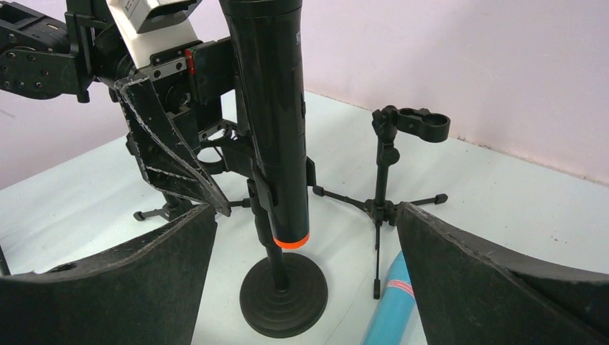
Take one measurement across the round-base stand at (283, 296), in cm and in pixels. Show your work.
Physical size ≈ 10.9 cm
Opposite edges: (240, 307), (327, 285)
Size in the image = √((327 - 240)² + (307 - 285)²) = 90 px
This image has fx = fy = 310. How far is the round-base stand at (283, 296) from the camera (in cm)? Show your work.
Depth = focal length · physical size / size in the image = 310 · 10.9 / 90 = 37.5 cm
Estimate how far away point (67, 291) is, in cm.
5.7
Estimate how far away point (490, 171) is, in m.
0.540
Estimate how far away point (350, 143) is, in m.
0.639
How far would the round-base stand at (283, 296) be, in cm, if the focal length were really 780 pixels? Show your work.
Depth = focal length · physical size / size in the image = 780 · 10.9 / 90 = 94.5 cm
